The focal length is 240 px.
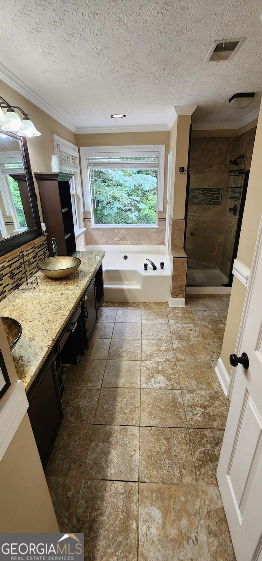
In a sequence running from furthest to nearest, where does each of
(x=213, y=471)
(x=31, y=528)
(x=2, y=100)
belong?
(x=2, y=100) > (x=213, y=471) > (x=31, y=528)

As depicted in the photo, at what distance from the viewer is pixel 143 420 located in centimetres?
175

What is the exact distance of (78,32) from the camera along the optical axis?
139 cm

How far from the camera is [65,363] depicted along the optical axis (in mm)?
2281

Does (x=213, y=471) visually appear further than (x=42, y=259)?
No

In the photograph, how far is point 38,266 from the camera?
2.15m

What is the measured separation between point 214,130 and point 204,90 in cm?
149

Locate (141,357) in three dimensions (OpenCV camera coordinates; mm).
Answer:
(104, 765, 2369)

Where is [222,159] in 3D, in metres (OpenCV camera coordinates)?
(1.45, -1.92, 3.79)

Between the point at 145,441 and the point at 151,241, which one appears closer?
the point at 145,441

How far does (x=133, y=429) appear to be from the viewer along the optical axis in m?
1.68

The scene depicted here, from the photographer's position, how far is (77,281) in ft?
6.99

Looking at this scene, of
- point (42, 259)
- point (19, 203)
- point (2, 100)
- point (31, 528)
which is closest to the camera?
point (31, 528)

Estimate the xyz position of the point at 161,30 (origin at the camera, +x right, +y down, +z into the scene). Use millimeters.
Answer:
(174, -1448, 1377)

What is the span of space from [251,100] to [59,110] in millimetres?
2101

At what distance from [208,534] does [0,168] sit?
2.56m

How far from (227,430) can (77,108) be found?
3.32 meters

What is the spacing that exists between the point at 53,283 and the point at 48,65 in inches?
64.7

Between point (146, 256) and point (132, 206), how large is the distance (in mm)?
931

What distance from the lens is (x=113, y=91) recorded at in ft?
7.50

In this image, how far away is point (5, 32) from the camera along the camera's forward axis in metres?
1.38

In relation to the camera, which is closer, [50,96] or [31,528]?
[31,528]

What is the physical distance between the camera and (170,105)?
8.83ft
